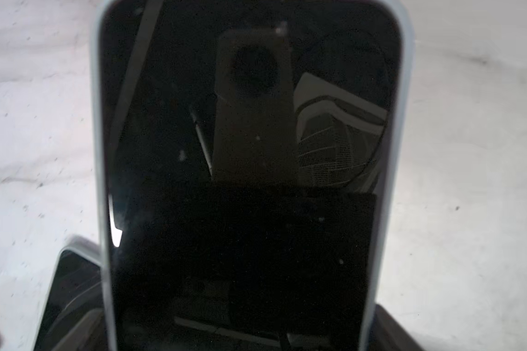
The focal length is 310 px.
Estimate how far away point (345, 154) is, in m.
0.08
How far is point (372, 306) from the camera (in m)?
0.08
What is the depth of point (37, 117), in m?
0.30
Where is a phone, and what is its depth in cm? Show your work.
Location: (213, 258)
Edge pixels: (100, 204), (389, 204)
Apparent size = 389 − 100 = 289 px
Physical size ≈ 7.6 cm
Depth = focal length × physical size / apparent size = 310 × 7.6 / 289 = 8.2 cm
